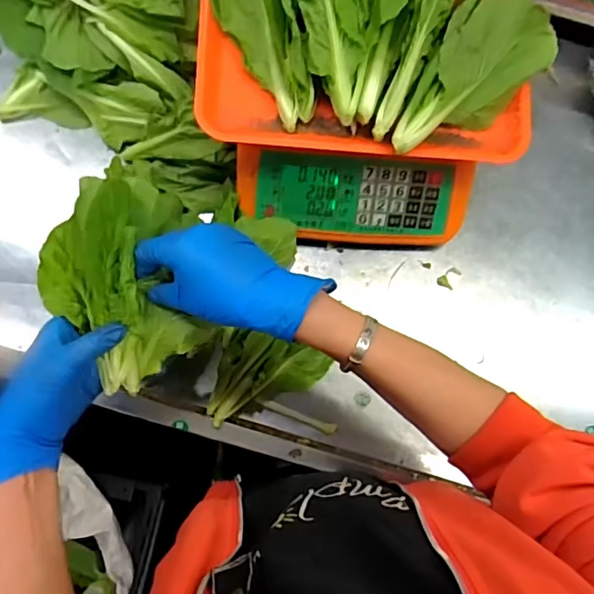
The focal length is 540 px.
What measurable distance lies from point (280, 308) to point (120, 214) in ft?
0.503

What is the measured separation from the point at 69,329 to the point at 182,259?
12.0cm

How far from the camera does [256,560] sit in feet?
0.937

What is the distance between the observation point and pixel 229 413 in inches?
20.65

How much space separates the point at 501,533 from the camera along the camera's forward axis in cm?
29.5

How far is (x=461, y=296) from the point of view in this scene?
590mm

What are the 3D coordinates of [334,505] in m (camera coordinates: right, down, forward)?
(0.027, 0.148, 0.367)

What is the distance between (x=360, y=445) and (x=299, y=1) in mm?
415

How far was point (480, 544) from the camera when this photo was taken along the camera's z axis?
0.935 ft

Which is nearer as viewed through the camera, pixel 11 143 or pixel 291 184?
pixel 291 184

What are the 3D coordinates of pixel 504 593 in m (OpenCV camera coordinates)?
(0.098, 0.140, 0.236)

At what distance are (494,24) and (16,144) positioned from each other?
0.497m

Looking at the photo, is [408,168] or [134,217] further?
[408,168]

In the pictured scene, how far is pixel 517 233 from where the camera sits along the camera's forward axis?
60.8cm

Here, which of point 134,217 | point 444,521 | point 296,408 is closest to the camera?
point 444,521

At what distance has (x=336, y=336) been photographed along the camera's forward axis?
1.230ft

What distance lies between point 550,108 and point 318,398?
1.433 ft

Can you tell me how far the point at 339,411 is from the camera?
55.8cm

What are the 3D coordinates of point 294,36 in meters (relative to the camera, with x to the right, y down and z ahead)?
(-0.001, -0.211, 0.458)

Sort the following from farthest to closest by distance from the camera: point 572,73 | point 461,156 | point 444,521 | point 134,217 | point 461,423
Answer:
point 572,73, point 461,156, point 134,217, point 461,423, point 444,521

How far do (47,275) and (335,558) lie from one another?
30.2 centimetres

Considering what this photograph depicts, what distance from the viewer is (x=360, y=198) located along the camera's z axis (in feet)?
1.797

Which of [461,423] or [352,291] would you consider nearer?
[461,423]
